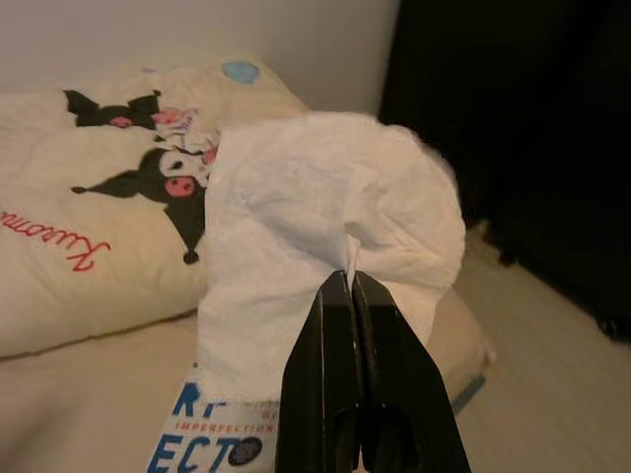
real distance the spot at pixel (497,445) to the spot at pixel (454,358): 432 mm.
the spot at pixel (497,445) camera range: 844 mm.
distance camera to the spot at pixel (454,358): 563 mm.
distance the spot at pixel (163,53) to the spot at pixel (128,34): 80 mm.
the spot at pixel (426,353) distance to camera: 78 mm.
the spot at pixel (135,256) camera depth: 510 mm.
